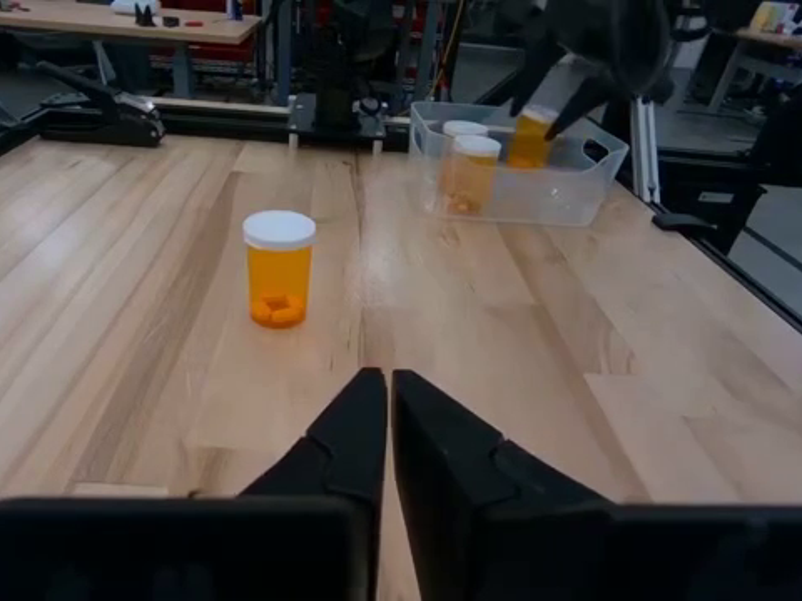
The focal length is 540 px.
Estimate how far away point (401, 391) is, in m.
0.094
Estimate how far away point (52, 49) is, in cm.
360.1
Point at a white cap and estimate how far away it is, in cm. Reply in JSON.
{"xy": [278, 231], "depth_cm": 34.0}
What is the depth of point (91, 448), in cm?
26.9
